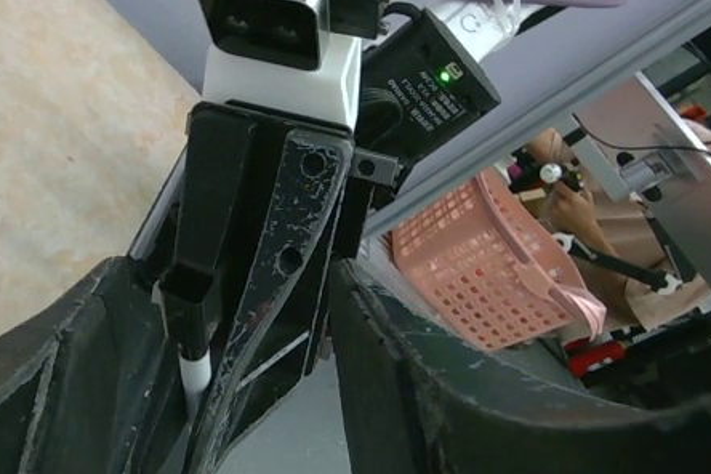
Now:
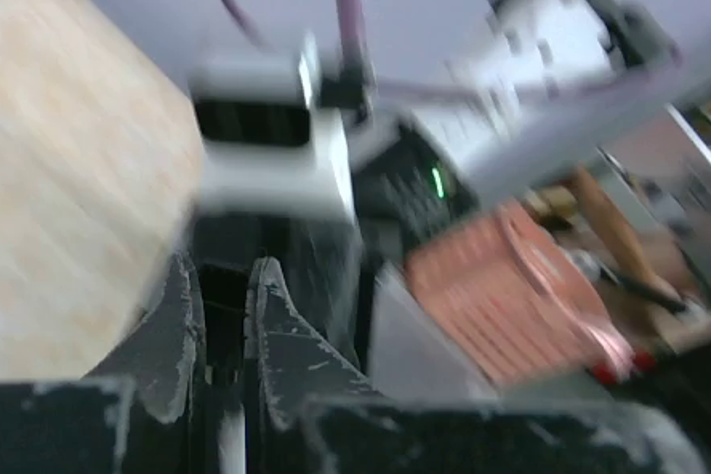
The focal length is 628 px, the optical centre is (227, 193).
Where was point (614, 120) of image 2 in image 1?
[588, 83]
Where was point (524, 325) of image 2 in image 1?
[505, 293]
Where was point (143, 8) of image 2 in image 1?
out of view
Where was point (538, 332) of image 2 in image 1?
[520, 299]
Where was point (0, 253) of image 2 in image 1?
out of view
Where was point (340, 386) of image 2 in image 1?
on the gripper
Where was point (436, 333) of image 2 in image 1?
[419, 304]
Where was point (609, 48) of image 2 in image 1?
out of view
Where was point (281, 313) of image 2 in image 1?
on the gripper
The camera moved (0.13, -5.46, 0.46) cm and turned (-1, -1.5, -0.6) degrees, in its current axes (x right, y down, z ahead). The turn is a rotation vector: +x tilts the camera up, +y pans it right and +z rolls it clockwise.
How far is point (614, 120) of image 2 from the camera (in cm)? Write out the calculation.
In image 1: (588, 83)
Lens distortion: small
Corrected for the turn = (588, 83) rotated by (1, 1.5, 0.6) degrees = (613, 74)
Shift in y = 74 - 120 = -46 px
Pixels from centre = 74 - 193 = -119 px
Depth = (focal length * move down - pixels from centre * move ahead) / shift = (628 * (-5.46) - (-119) * 0.46) / (-46) = (-3428.88 - (-54.74)) / (-46) = -3374.14 / (-46) = 73.4 cm
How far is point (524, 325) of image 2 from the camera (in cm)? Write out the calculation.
In image 1: (505, 293)
Lens distortion: small
Corrected for the turn = (505, 293) rotated by (1, 1.5, 0.6) degrees = (523, 286)
Shift in y = 286 - 325 = -39 px
Pixels from centre = 286 - 193 = 93 px
Depth = (focal length * move down - pixels from centre * move ahead) / shift = (628 * (-5.46) - 93 * 0.46) / (-39) = (-3428.88 - 42.78) / (-39) = -3471.66 / (-39) = 89.0 cm
